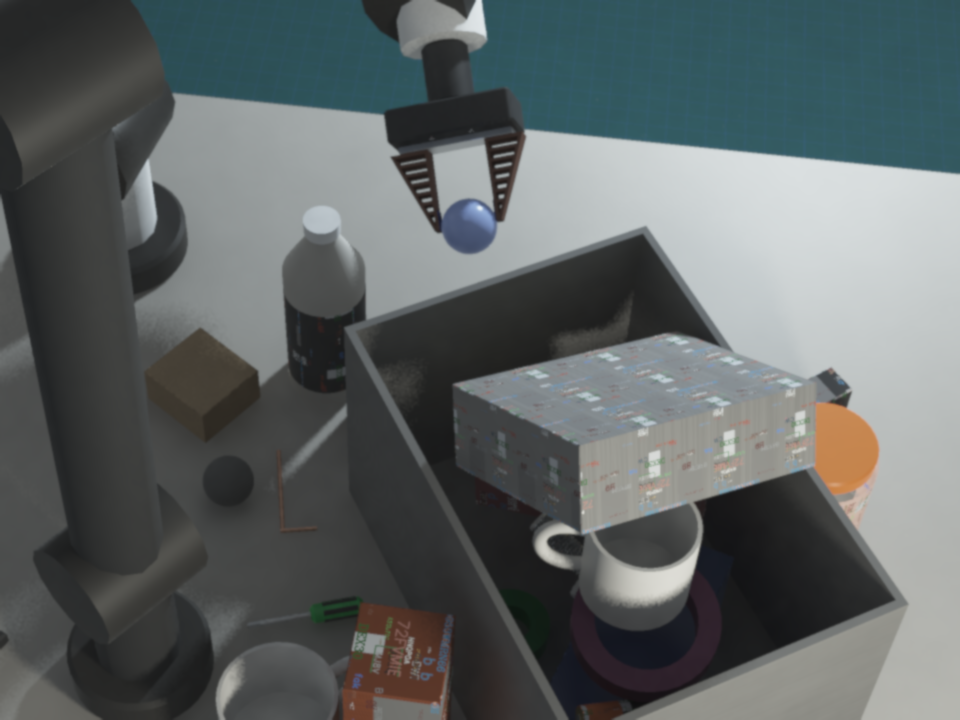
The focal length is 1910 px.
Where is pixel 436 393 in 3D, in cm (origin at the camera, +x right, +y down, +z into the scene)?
(-3.5, 2.7, 155.4)

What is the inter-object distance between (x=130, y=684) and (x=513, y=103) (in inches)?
22.13

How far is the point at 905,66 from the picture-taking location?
10.689 feet

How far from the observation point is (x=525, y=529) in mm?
1597

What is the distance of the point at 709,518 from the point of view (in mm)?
1579

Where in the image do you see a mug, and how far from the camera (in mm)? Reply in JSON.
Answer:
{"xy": [635, 546], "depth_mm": 1410}

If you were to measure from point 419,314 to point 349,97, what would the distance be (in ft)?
5.755

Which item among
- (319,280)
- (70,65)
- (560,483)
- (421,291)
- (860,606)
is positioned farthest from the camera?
(421,291)

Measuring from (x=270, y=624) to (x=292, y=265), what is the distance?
0.291 m

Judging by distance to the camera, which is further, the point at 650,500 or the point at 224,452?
the point at 224,452

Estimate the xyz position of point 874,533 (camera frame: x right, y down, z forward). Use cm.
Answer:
(33.2, 14.6, 161.1)

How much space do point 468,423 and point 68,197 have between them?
430mm

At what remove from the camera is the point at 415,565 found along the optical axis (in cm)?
148.1

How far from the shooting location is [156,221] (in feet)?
5.739

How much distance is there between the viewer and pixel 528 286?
4.918 feet

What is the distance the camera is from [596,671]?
1.370 m

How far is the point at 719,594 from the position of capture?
149.2 cm

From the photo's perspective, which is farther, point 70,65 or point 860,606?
point 860,606
